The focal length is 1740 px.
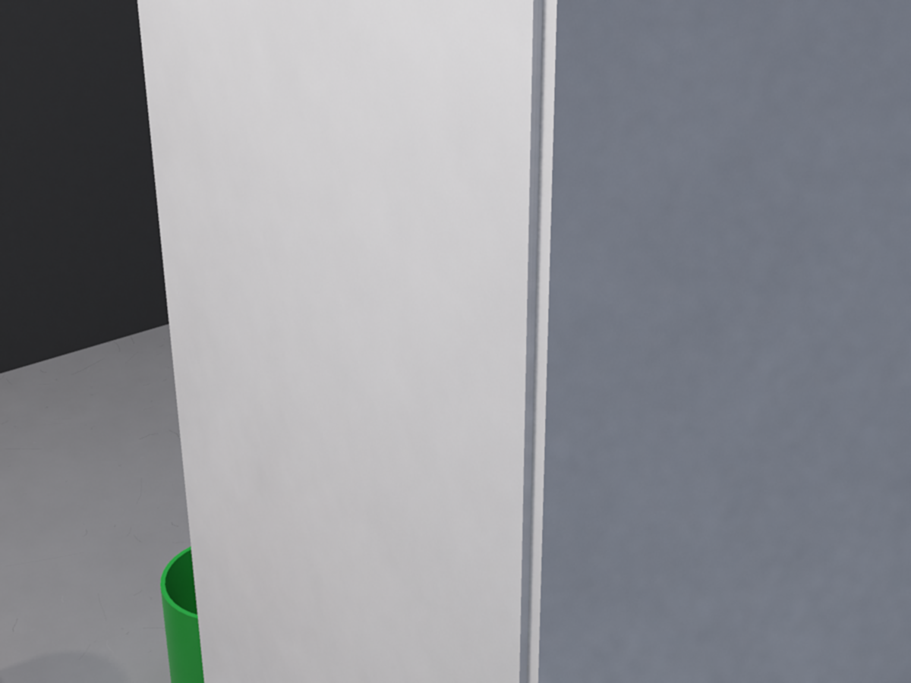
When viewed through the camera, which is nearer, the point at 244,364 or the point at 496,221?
the point at 496,221

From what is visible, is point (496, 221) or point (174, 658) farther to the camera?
point (174, 658)

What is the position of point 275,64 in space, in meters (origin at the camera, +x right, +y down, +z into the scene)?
(-0.075, -0.115, 0.723)

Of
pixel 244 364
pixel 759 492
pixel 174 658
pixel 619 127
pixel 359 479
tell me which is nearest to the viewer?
pixel 619 127

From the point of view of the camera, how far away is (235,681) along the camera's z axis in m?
1.003

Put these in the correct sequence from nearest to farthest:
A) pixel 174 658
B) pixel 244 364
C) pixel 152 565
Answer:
pixel 244 364
pixel 174 658
pixel 152 565

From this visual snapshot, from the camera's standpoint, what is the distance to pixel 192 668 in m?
1.136

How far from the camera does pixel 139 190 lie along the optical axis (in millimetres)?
1550

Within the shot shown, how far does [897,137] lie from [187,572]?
26.66 inches

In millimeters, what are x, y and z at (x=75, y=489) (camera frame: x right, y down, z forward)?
(-305, 119, 1395)

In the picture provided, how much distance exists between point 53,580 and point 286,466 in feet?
1.702

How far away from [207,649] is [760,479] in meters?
0.456

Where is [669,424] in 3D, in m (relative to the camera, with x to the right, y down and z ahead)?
(0.080, 0.031, 0.648)

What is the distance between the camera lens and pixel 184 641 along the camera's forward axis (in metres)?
1.128

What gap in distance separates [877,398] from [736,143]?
0.522 feet

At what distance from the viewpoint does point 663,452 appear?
0.653 m

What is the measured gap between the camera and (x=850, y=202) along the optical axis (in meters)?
0.647

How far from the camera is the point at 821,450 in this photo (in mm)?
703

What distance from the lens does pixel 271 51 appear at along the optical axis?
0.723 metres

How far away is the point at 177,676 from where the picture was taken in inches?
45.45

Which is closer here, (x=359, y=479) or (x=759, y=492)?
(x=759, y=492)

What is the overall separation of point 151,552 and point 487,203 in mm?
792

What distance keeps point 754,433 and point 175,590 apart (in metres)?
0.597
